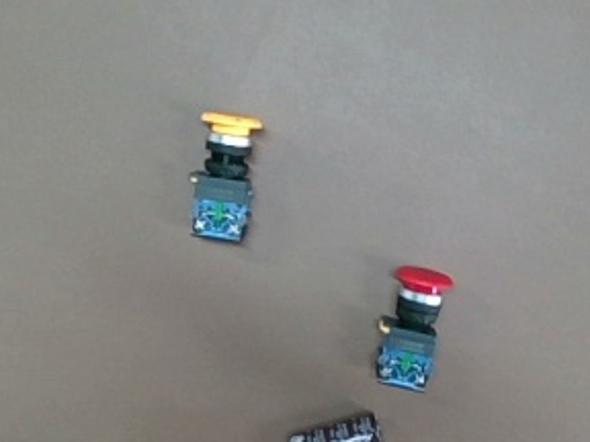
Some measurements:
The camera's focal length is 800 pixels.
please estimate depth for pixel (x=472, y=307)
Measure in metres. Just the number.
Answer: 0.532
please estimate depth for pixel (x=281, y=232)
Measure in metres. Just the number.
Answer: 0.538
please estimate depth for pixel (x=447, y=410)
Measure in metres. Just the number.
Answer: 0.537
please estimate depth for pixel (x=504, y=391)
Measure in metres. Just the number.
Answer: 0.534
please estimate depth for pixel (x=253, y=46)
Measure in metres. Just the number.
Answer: 0.533
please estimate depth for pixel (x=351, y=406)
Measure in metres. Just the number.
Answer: 0.542
